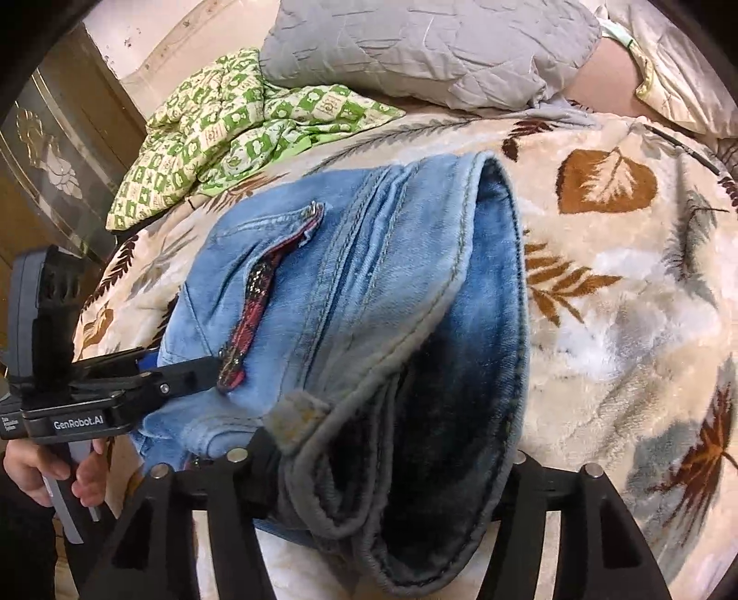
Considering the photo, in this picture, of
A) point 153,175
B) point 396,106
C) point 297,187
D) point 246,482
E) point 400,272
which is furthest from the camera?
point 153,175

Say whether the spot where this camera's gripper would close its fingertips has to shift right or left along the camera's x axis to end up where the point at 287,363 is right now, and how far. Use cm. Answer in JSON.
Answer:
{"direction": "left", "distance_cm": 3.9}

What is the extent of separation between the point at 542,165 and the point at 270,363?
0.903ft

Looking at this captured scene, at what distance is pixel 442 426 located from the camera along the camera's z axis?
0.092 m

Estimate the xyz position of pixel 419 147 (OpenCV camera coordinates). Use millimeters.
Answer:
(50, -195, 265)

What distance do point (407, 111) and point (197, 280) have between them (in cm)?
38.7

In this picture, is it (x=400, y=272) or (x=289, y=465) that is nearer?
(x=289, y=465)

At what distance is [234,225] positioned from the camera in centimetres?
16.8

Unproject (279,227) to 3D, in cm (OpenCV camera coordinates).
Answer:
(-5.1, -5.3, 14.2)

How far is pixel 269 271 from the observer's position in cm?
13.6

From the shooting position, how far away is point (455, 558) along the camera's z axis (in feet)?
0.226

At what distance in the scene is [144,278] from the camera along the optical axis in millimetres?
321

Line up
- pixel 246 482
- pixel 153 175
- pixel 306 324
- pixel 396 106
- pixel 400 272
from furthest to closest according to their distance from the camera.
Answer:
pixel 153 175 > pixel 396 106 > pixel 306 324 > pixel 400 272 > pixel 246 482

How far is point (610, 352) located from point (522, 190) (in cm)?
15.0

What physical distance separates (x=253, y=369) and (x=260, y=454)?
0.061m

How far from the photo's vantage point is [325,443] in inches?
2.77

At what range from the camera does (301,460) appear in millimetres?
68

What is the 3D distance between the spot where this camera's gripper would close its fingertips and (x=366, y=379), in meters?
0.058

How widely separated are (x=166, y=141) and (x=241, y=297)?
58.7 cm

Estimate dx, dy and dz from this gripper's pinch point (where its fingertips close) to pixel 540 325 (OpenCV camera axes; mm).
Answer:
(87, -36, 2)

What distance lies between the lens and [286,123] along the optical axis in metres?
0.356

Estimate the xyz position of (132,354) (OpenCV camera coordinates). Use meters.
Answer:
(-0.185, 0.022, 0.157)

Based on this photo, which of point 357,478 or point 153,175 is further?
point 153,175

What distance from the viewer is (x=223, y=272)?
0.488 feet

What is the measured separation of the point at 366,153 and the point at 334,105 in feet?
0.458

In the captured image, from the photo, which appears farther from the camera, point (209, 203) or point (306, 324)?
point (209, 203)

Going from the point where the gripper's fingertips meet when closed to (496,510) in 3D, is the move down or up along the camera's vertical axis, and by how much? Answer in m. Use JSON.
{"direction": "down", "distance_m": 0.020}
